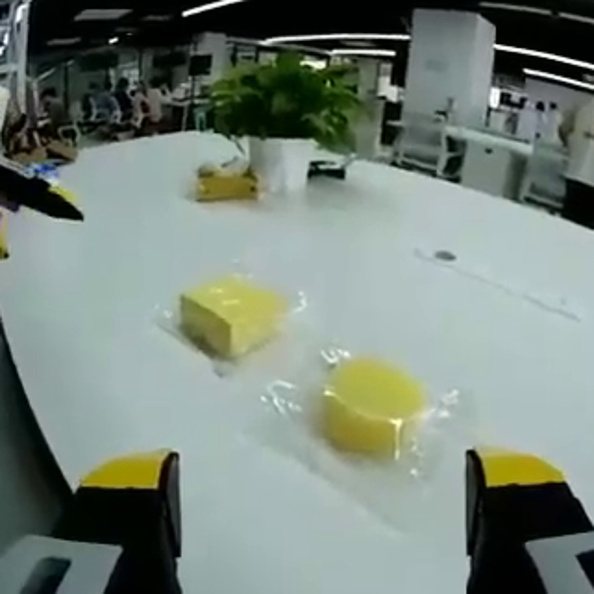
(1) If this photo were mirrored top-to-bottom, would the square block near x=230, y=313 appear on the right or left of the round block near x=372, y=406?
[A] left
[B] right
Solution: A
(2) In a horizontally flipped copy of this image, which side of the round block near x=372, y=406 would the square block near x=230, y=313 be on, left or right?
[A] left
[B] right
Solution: B
